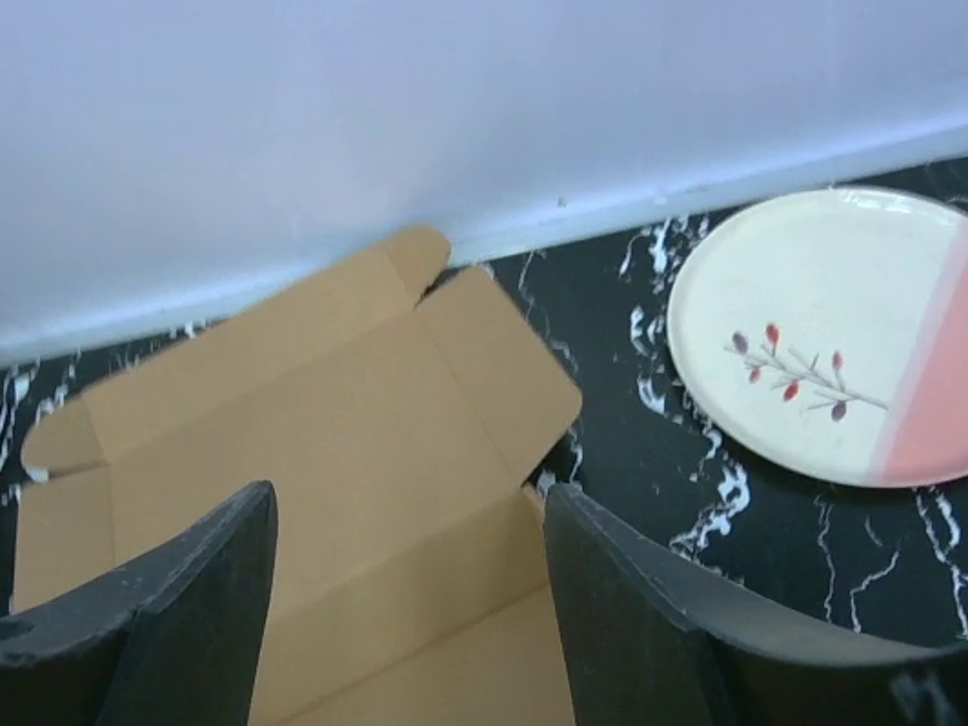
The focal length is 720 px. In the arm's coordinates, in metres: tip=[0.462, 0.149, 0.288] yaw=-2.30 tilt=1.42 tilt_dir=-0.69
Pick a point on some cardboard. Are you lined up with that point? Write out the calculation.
Cardboard: pixel (395, 408)
Going straight down, the gripper lands at: (545, 702)
Error right in the picture ≈ -0.071 m
Error up in the picture ≈ 0.168 m
Picture right, in the arm's axes = (cos(yaw), sin(yaw)) = (cos(-2.30), sin(-2.30)) = (-0.666, -0.746)
Picture up, in the arm's axes = (-sin(yaw), cos(yaw)) = (0.746, -0.666)
Move = error right × picture right + error up × picture up = -0.071 × (-0.666, -0.746) + 0.168 × (0.746, -0.666) = (0.173, -0.059) m
New position = tip + move = (0.462, 0.149) + (0.173, -0.059) = (0.635, 0.090) m
Length of the move = √(0.173² + (-0.059)²) = 0.183 m
Lined up (within 0.02 m)? 0.183 ≥ 0.02, so no
